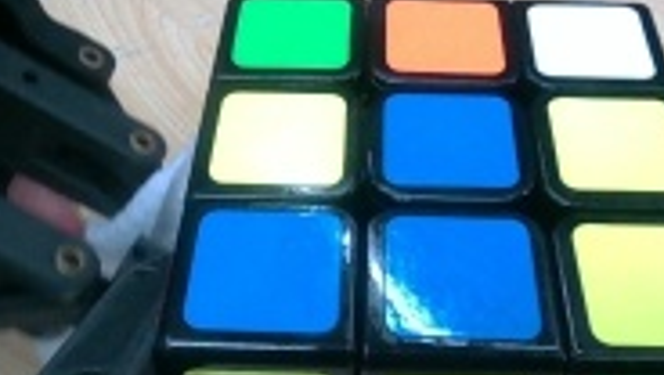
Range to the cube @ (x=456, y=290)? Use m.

0.065 metres

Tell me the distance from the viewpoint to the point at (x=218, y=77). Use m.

0.084 metres

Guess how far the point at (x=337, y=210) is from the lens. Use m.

0.071 metres

